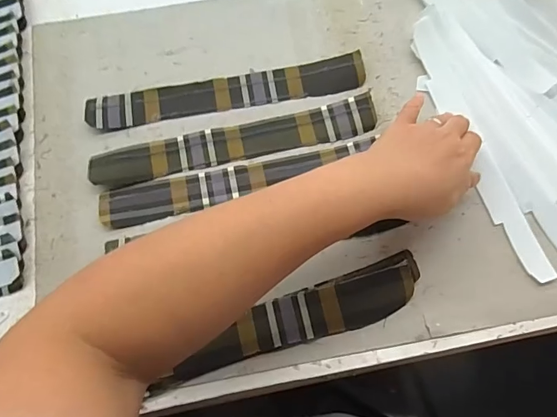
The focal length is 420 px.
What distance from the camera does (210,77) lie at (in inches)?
15.96

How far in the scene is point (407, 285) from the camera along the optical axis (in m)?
0.326

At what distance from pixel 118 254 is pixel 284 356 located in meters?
0.159

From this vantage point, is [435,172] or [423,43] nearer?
[435,172]

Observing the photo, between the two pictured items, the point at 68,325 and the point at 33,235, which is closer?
the point at 68,325

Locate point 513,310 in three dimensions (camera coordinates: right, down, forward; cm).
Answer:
(19.0, 8.2, 32.5)

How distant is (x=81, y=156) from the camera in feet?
1.262

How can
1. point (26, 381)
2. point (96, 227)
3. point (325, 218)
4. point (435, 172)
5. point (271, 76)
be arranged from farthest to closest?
point (271, 76), point (96, 227), point (435, 172), point (325, 218), point (26, 381)

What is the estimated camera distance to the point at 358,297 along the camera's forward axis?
12.99 inches

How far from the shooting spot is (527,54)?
0.377m

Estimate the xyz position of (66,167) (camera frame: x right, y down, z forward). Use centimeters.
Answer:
(-18.8, -3.6, 38.4)

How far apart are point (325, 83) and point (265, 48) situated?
7.0 cm

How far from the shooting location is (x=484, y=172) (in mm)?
363

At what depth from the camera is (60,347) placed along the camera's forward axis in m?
0.201

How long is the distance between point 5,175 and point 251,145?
0.696ft

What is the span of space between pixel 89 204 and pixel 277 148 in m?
0.171

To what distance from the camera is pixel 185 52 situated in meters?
0.415

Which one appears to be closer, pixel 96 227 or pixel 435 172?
pixel 435 172

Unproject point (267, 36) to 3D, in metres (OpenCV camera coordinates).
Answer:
(-0.010, -0.170, 0.419)

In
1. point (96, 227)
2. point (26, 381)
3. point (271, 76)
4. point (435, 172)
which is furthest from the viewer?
point (271, 76)

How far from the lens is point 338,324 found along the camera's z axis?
32.7 centimetres

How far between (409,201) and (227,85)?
0.220m

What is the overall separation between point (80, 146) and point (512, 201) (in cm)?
38.6
